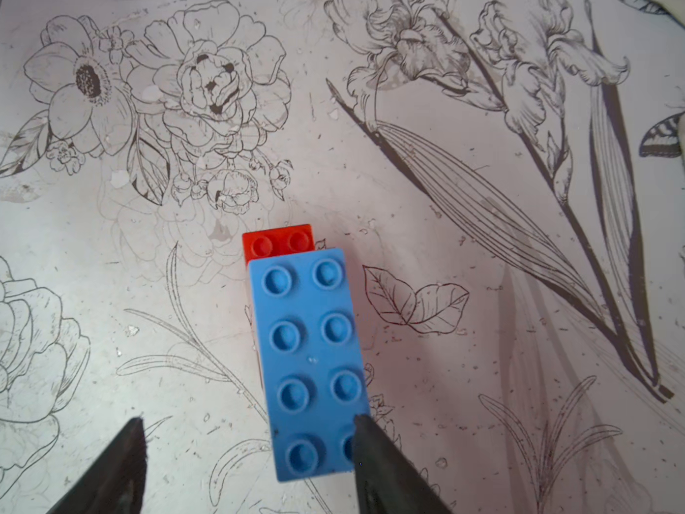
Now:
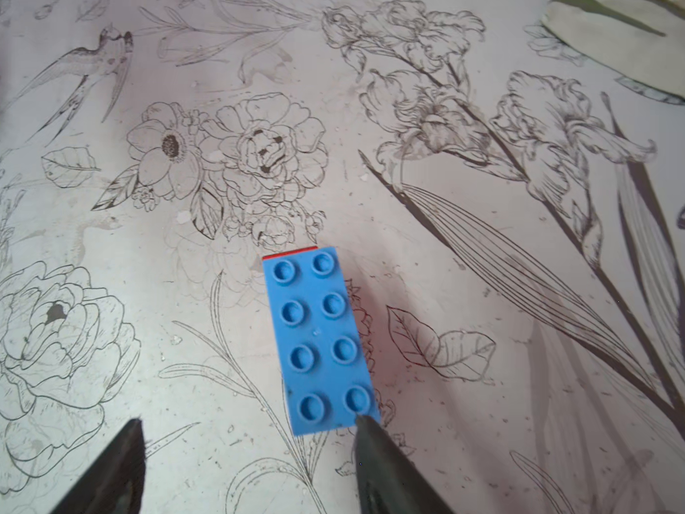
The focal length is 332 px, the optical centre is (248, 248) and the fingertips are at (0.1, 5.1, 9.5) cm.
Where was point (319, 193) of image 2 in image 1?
[283, 137]
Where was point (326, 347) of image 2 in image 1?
[324, 379]
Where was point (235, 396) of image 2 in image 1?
[207, 383]
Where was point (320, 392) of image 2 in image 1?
[314, 437]
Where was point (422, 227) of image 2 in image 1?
[398, 173]
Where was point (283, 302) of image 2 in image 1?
[275, 321]
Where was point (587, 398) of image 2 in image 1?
[547, 336]
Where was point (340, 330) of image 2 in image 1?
[341, 361]
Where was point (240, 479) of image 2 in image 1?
[222, 465]
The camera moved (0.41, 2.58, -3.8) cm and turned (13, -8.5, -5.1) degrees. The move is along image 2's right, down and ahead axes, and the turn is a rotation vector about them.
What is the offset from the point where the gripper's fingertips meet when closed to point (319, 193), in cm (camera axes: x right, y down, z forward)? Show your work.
Match in image 1: (283, 137)
Lens distortion: small, but non-square pixels can throw off triangulation
Depth by eye ≈ 25.6 cm
Right of the camera ≈ 5.5 cm
Down from the camera ≈ -4.0 cm
Offset = (right, down, depth) - fingertips = (5.5, -4.0, 25.6) - (0.1, 5.1, 9.5) = (5.4, -9.1, 16.1) cm
Between the fingers? no
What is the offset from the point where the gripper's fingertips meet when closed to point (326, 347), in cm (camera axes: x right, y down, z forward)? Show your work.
Match in image 1: (324, 379)
Lens distortion: small
Without the rotation = (324, 379) rotated by (-13, 8.5, 5.1) degrees = (374, 496)
Parallax in y = 496 - 347 = 149 px
Pixels from centre = 496 - 248 = 248 px
Depth = (focal length * move down - pixels from centre * move ahead) / parallax = (332 * 2.58 - 248 * (-3.8)) / 149 = (856.56 - (-942.4)) / 149 = 1798.96 / 149 = 12.1 cm
Right of the camera ≈ 2.8 cm
Down from the camera ≈ 3.4 cm
Offset = (right, down, depth) - fingertips = (2.8, 3.4, 12.1) - (0.1, 5.1, 9.5) = (2.7, -1.7, 2.6) cm
Between the fingers? no
